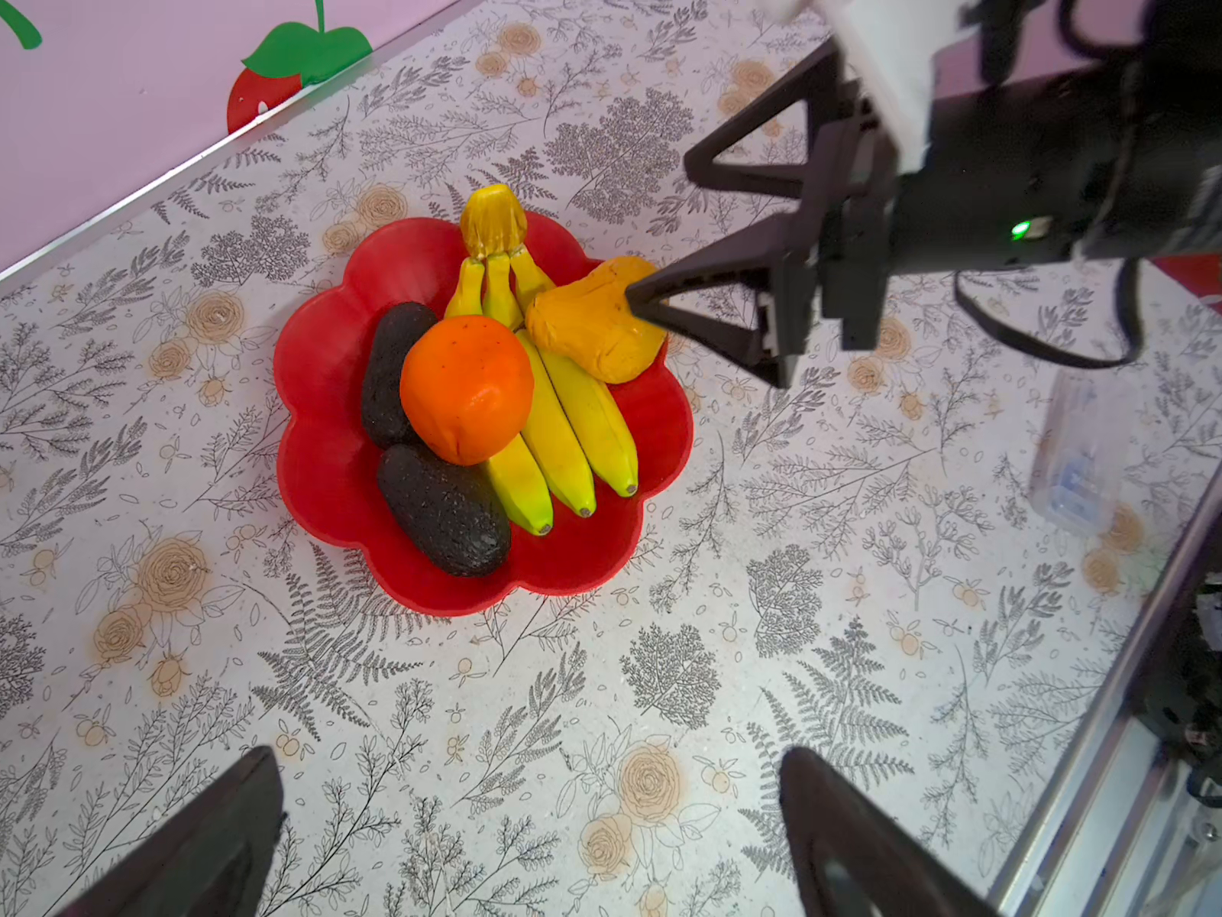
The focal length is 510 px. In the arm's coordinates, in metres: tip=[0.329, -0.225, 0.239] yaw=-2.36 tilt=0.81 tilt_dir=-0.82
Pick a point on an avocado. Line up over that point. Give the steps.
Avocado: at (442, 498)
Going straight down, the gripper lands at: (522, 697)
Gap right in the image: about -0.045 m
Gap up in the image: about 0.098 m
Image right, in the arm's axes = (cos(yaw), sin(yaw)) = (cos(-2.36), sin(-2.36)) = (-0.710, -0.704)
Image up, in the arm's axes = (-sin(yaw), cos(yaw)) = (0.704, -0.710)
Move = gap right * image right + gap up * image up = -0.045 * (-0.710, -0.704) + 0.098 * (0.704, -0.710) = (0.101, -0.038) m
Goal = tip + move = (0.329, -0.225) + (0.101, -0.038) = (0.430, -0.263) m
Distance to move = sqrt(0.101^2 + (-0.038)^2) = 0.108 m
Lined up to begin with (within 0.02 m)? 0.108 >= 0.02, so no
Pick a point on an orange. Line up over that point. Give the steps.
Orange: at (467, 367)
Going straight down, the gripper lands at: (522, 697)
Gap right in the image: about -0.032 m
Gap up in the image: about 0.158 m
Image right, in the arm's axes = (cos(yaw), sin(yaw)) = (cos(-2.36), sin(-2.36)) = (-0.710, -0.704)
Image up, in the arm's axes = (-sin(yaw), cos(yaw)) = (0.704, -0.710)
Move = gap right * image right + gap up * image up = -0.032 * (-0.710, -0.704) + 0.158 * (0.704, -0.710) = (0.134, -0.090) m
Goal = tip + move = (0.329, -0.225) + (0.134, -0.090) = (0.463, -0.315) m
Distance to move = sqrt(0.134^2 + (-0.090)^2) = 0.161 m
Lined up to begin with (within 0.02 m)? 0.161 >= 0.02, so no
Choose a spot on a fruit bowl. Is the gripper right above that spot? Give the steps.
Fruit bowl: at (406, 259)
Going straight down, the gripper lands at: (522, 697)
Gap right in the image: about -0.080 m
Gap up in the image: about 0.256 m
Image right, in the arm's axes = (cos(yaw), sin(yaw)) = (cos(-2.36), sin(-2.36)) = (-0.710, -0.704)
Image up, in the arm's axes = (-sin(yaw), cos(yaw)) = (0.704, -0.710)
Move = gap right * image right + gap up * image up = -0.080 * (-0.710, -0.704) + 0.256 * (0.704, -0.710) = (0.237, -0.125) m
Goal = tip + move = (0.329, -0.225) + (0.237, -0.125) = (0.566, -0.350) m
Distance to move = sqrt(0.237^2 + (-0.125)^2) = 0.268 m
Lined up (within 0.02 m)? 0.268 >= 0.02, so no
